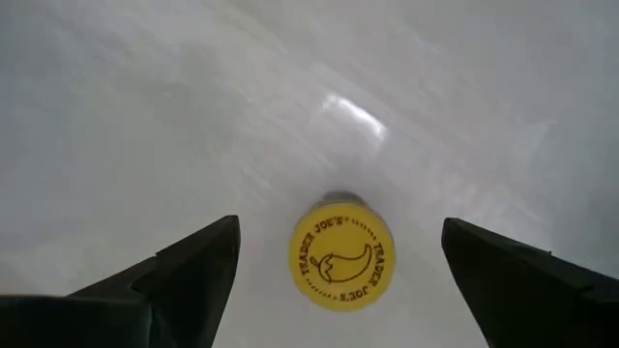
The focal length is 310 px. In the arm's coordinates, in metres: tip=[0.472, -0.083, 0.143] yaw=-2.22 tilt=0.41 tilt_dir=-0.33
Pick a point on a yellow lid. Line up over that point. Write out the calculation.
Yellow lid: at (342, 250)
Spot straight below the gripper: (346, 219)
Offset right in the image ≈ -0.003 m
Offset up in the image ≈ -0.013 m
Image right, in the arm's axes = (cos(yaw), sin(yaw)) = (cos(-2.22), sin(-2.22)) = (-0.605, -0.797)
Image up, in the arm's axes = (-sin(yaw), cos(yaw)) = (0.797, -0.605)
Move = offset right × image right + offset up × image up = -0.003 × (-0.605, -0.797) + (-0.013) × (0.797, -0.605) = (-0.009, 0.010) m
Target = tip + move = (0.472, -0.083) + (-0.009, 0.010) = (0.463, -0.073) m
Distance to move = √((-0.009)² + 0.010²) = 0.013 m
Lined up to begin with (within 0.02 m)? 0.013 < 0.02, so yes
